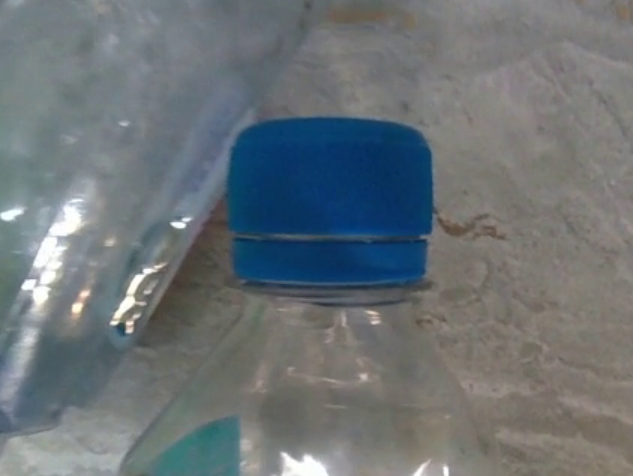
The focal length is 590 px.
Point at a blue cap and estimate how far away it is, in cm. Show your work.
Location: (330, 194)
Edge pixels: (228, 201), (432, 201)
Apparent size = 432 - 228 = 204 px
True size: about 3.0 cm
Depth = focal length * true size / apparent size = 590 * 3.0 / 204 = 8.7 cm
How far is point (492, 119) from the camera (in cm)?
10.5
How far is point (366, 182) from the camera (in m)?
0.080
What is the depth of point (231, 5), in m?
0.113
